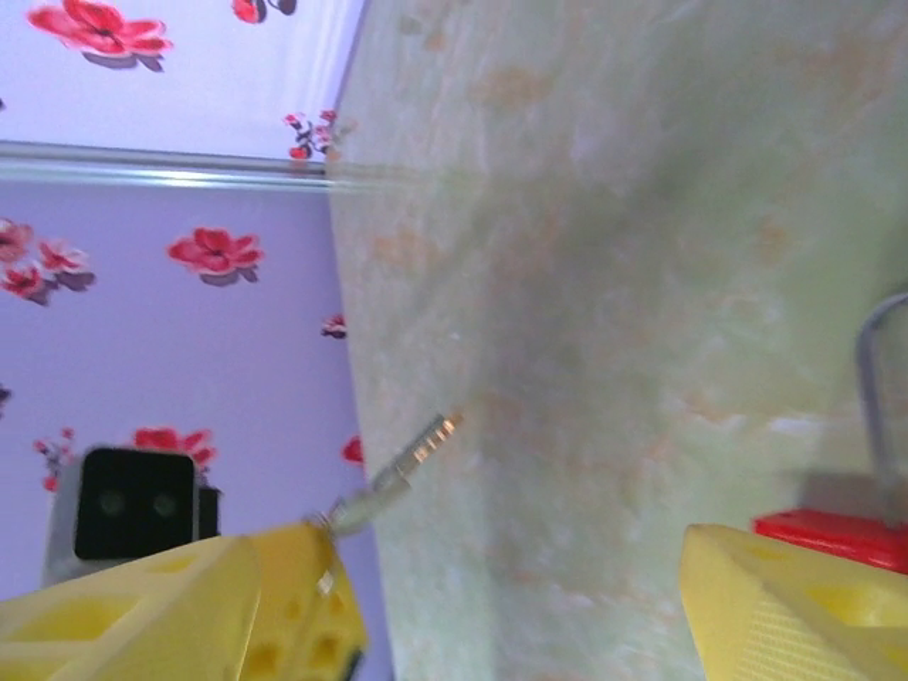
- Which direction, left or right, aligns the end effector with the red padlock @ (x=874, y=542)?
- right
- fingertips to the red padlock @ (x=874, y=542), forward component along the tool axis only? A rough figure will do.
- 0.03 m
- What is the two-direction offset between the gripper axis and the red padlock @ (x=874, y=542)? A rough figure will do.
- 0.10 m to the right, 0.03 m down
